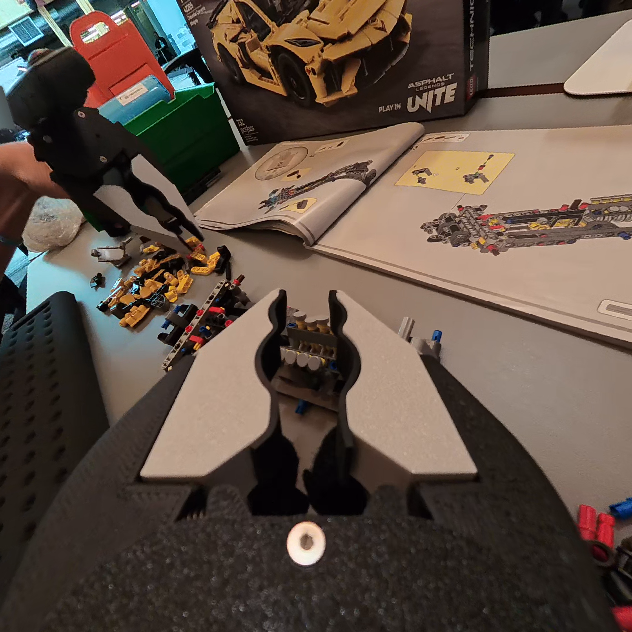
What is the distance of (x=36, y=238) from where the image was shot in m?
0.605

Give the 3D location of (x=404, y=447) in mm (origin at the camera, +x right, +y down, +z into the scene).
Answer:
(19, 29, 68)

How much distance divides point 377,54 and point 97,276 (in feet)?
1.474

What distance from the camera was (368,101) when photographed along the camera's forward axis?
1.311 ft

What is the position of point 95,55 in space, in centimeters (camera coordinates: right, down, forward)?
(-74.8, -87.6, 109.4)

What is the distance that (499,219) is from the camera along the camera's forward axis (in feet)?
0.763

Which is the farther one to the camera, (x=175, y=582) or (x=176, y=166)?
(x=176, y=166)

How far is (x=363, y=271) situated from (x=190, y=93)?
57.6 centimetres

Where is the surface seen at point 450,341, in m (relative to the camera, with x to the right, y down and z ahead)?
(0.080, 0.016, 0.188)

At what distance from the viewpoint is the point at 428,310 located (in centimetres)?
20.8

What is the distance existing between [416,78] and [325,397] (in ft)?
1.185

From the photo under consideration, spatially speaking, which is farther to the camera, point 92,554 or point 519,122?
point 519,122

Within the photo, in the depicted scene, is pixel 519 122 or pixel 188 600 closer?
pixel 188 600

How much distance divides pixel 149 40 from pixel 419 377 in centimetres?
649.9

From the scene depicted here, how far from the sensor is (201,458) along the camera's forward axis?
6.5 centimetres

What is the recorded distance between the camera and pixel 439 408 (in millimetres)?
77

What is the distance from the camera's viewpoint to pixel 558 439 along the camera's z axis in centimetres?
13.8

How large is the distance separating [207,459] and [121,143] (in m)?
0.371

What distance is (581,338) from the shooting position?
162mm

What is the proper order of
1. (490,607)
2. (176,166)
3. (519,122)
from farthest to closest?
(176,166)
(519,122)
(490,607)

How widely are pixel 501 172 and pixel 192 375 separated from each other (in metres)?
0.290

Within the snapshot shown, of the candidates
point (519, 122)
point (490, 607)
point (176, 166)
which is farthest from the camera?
point (176, 166)

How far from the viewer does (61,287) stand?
0.492m
